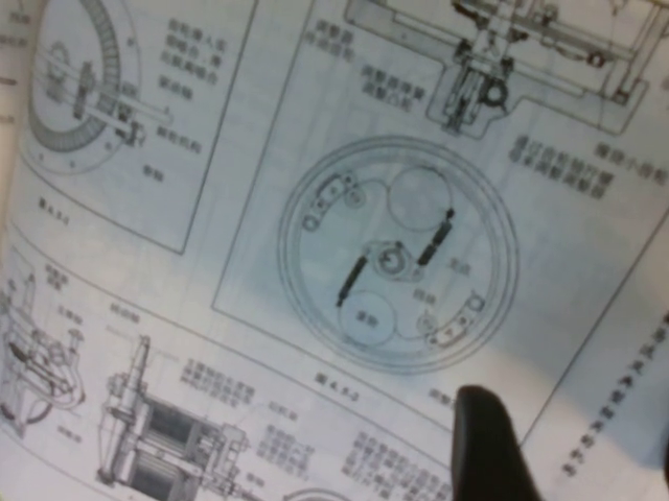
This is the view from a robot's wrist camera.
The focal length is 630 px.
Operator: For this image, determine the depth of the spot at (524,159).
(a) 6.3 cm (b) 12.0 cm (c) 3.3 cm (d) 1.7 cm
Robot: (b)
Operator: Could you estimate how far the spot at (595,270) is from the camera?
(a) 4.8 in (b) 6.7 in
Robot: (a)
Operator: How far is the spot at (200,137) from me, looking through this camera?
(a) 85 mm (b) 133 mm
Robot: (b)
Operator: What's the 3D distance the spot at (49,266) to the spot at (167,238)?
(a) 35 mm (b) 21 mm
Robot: (a)
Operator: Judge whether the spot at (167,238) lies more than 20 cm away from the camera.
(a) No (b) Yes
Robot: (a)
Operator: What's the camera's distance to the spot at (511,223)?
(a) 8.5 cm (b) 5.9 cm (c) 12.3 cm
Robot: (c)
